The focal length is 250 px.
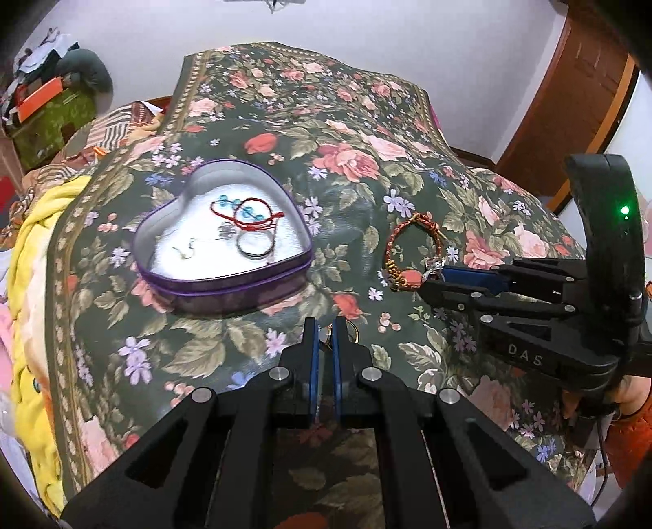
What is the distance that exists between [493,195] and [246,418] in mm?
329

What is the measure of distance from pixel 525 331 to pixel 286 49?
82.0 centimetres

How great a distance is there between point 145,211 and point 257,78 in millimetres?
487

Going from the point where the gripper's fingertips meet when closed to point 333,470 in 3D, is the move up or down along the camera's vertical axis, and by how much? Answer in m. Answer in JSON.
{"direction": "down", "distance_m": 0.062}

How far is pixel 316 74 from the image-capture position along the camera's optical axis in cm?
53.0

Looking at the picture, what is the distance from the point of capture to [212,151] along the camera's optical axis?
0.633 feet

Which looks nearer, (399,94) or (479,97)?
(399,94)

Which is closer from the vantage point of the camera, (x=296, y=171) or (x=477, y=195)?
(x=296, y=171)

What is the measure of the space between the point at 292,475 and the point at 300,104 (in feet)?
1.81

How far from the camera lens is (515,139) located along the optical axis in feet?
4.75

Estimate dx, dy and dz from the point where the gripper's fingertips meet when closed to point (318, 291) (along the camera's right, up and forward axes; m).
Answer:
(-0.005, 0.017, 0.016)

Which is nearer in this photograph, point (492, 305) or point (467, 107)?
point (492, 305)

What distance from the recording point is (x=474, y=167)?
1770 mm

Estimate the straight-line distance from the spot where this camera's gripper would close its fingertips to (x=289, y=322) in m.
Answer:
0.02

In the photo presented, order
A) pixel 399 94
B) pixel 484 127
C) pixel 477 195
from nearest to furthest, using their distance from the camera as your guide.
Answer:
pixel 477 195 → pixel 399 94 → pixel 484 127

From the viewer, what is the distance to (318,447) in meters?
0.09

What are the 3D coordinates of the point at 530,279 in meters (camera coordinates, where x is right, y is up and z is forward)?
(0.139, -0.012, 0.129)

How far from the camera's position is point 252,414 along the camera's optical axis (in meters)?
0.06

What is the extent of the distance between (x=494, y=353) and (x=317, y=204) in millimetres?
149

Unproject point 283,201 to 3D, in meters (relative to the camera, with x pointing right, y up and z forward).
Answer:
(-0.026, 0.036, 0.144)

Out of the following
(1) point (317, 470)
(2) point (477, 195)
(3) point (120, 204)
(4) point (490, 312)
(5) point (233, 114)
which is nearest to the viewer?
(1) point (317, 470)

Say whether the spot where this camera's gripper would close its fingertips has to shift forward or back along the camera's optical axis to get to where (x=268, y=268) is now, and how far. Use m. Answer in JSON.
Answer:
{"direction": "back", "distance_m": 0.019}

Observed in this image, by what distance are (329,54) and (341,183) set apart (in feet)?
4.46

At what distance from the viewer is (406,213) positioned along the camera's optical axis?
7.45 inches

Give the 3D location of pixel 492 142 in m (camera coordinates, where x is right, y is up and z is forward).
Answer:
(1.440, 1.045, 1.656)

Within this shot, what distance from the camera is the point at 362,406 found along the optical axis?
2.64 inches

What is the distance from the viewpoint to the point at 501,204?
24.7 centimetres
